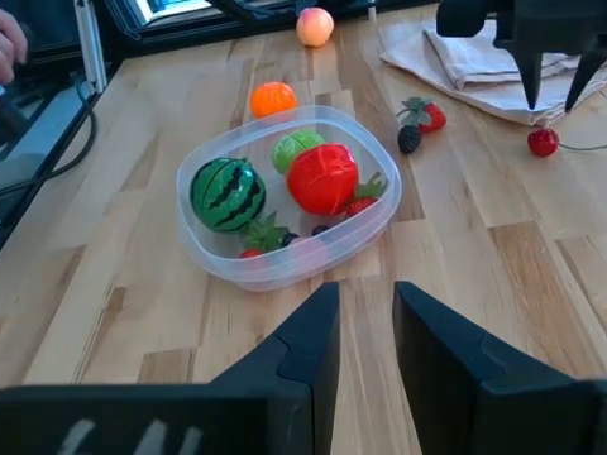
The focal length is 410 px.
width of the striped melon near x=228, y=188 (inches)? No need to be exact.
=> Maybe 2 inches.
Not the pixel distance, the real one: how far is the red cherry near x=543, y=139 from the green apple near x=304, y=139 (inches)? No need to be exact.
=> Best guess: 8 inches.
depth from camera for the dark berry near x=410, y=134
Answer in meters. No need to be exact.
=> I'd estimate 0.38 meters.
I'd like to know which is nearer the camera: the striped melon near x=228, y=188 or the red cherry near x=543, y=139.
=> The striped melon, it seems.
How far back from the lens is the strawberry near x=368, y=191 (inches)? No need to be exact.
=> Its depth is about 12 inches.
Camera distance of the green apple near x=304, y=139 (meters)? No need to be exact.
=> Looks like 0.36 meters.
